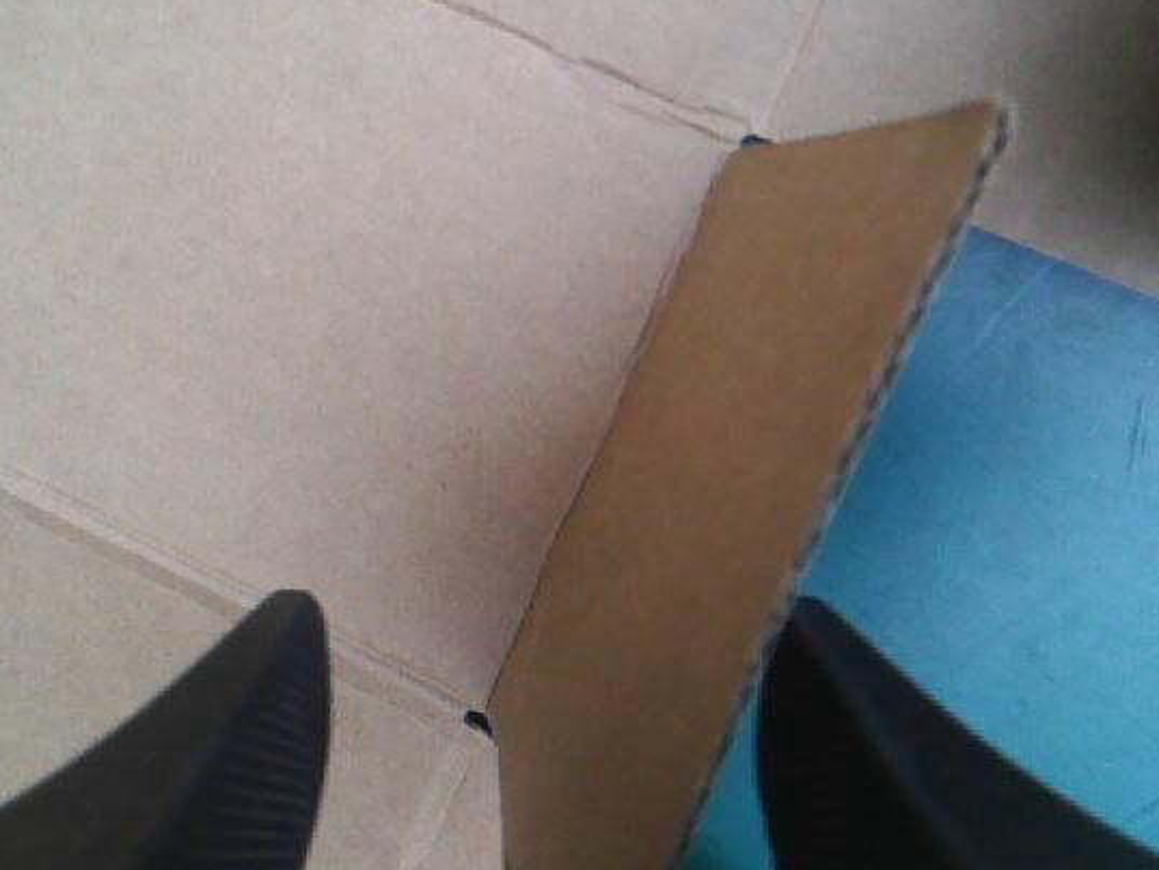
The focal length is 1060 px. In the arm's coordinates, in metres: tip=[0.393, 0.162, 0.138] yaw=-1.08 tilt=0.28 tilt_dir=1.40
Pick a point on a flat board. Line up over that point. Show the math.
Flat board: at (169, 247)
Where the gripper would land: (597, 560)
Gap right in the image ≈ -0.076 m
Gap up in the image ≈ 0.043 m
Image right, in the arm's axes = (cos(yaw), sin(yaw)) = (cos(-1.08), sin(-1.08)) = (0.471, -0.882)
Image up, in the arm's axes = (-sin(yaw), cos(yaw)) = (0.882, 0.471)
Move = gap right × image right + gap up × image up = -0.076 × (0.471, -0.882) + 0.043 × (0.882, 0.471) = (0.002, 0.087) m
Target = tip + move = (0.393, 0.162) + (0.002, 0.087) = (0.395, 0.249) m
Length of the move = √(0.002² + 0.087²) = 0.087 m
Already lined up (within 0.02 m)? 0.087 ≥ 0.02, so no
